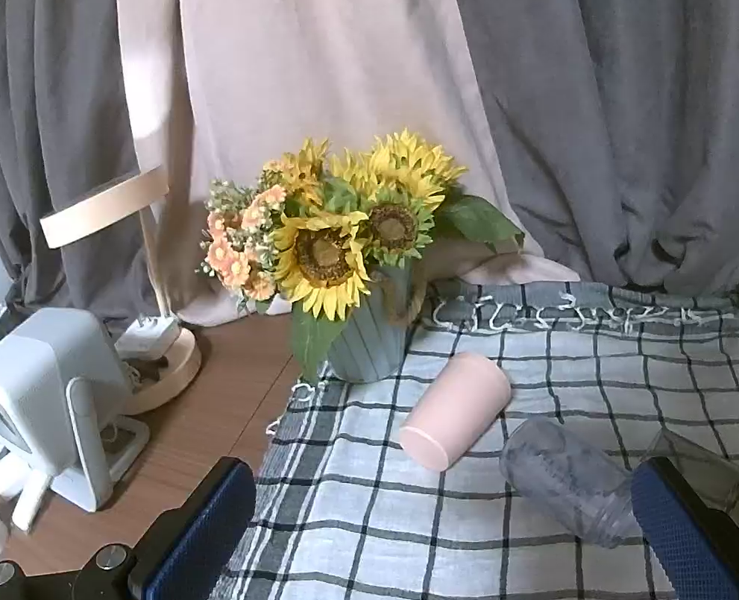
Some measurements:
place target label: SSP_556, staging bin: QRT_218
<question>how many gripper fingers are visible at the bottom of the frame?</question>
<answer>Two</answer>
<question>From the viewpoint of this shot, is the pink cup at (457,411) under 9 inches away?</question>
<answer>no</answer>
<question>What's the spatial distance between the surface at (547,216) and the pink cup at (457,411)?</question>
<answer>13.5 inches</answer>
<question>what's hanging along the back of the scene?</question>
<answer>Grey and pale pink curtains</answer>
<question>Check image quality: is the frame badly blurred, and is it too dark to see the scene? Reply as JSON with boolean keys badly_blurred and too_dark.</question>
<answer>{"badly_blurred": false, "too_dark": false}</answer>
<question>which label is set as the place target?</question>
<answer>The place target label is SSP_556.</answer>
